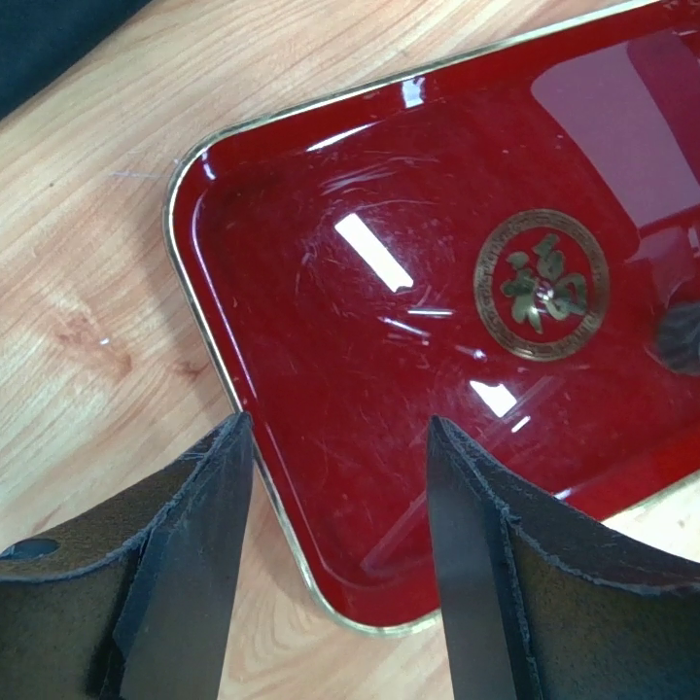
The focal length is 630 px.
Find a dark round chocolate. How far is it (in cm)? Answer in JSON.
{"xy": [699, 336], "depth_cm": 23.4}
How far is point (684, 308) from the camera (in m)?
0.240
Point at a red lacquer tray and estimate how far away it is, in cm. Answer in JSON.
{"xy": [325, 277], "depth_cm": 21.2}
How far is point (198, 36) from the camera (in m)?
0.202
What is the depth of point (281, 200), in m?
0.208
